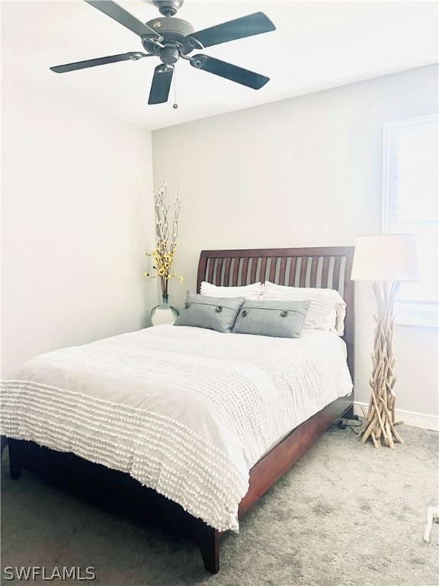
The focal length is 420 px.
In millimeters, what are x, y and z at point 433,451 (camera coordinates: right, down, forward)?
(1485, 1098, 2904)

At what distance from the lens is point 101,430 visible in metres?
2.00

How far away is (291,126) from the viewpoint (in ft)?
12.6

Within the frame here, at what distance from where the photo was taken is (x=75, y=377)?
88.8 inches

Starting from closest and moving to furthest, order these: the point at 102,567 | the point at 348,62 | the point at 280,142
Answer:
1. the point at 102,567
2. the point at 348,62
3. the point at 280,142

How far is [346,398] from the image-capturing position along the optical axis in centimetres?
336

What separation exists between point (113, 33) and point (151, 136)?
7.35ft

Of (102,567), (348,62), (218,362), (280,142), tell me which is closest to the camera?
(102,567)

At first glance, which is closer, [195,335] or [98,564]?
[98,564]

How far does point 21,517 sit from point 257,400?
4.50 ft

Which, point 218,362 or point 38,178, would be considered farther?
point 38,178

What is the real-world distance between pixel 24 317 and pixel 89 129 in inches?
75.1

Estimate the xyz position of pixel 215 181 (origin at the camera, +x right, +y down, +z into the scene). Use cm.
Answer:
(-4, -116, 437)

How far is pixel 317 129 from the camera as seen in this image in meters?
3.70

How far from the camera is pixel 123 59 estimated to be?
2246 millimetres

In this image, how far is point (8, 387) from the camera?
2.44m

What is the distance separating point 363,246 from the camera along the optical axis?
2.93 m

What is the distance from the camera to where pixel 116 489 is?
6.68ft

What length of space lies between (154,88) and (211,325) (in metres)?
1.77

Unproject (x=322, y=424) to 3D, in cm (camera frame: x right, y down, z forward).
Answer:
(72, 92, 292)

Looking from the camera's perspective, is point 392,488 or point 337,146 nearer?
point 392,488

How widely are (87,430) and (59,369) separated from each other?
18.1 inches

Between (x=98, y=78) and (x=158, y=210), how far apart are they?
1698 mm
